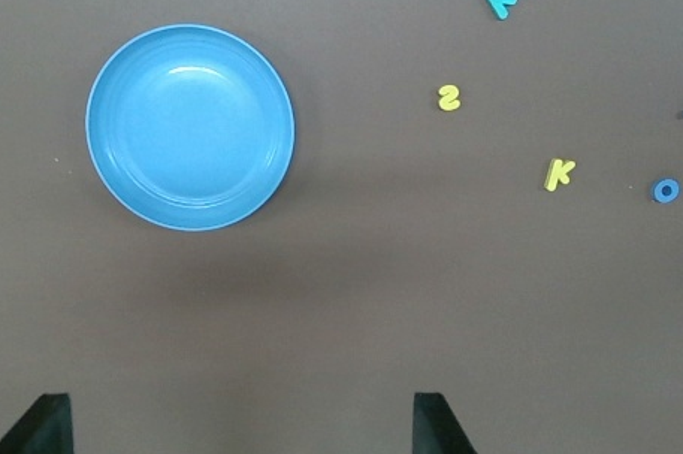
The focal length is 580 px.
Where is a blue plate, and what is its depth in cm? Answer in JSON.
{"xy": [189, 106], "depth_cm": 56.2}
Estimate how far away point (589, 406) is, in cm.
64.9
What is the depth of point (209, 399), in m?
0.642
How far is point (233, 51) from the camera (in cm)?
54.5
